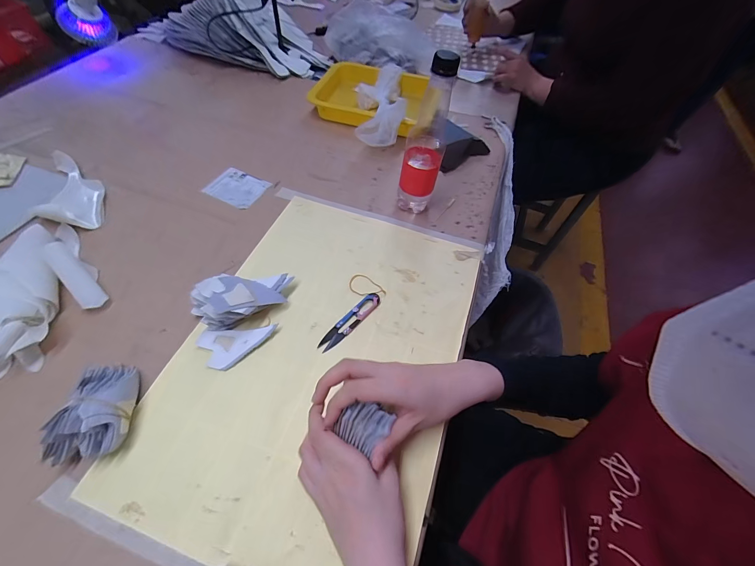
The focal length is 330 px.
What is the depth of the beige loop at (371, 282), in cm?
45.1
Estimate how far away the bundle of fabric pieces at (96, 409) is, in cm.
32.4
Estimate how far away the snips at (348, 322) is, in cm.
41.8
